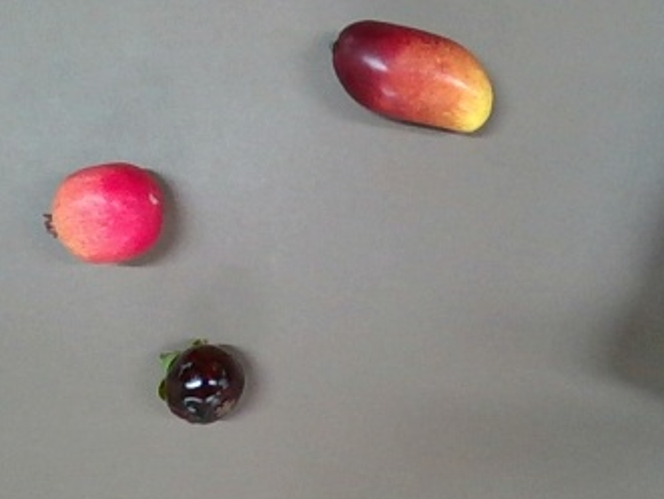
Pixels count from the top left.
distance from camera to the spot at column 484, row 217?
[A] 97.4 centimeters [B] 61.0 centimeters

[B]

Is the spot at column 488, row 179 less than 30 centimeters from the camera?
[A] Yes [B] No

[B]

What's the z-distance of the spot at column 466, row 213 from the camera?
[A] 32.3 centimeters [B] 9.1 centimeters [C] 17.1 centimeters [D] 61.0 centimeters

[D]

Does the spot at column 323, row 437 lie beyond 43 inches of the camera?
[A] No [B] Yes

[A]

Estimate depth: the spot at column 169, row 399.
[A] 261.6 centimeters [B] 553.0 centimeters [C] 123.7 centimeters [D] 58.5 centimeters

[D]

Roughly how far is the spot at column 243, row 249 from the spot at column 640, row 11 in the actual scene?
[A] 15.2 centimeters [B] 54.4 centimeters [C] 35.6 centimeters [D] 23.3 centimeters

[C]

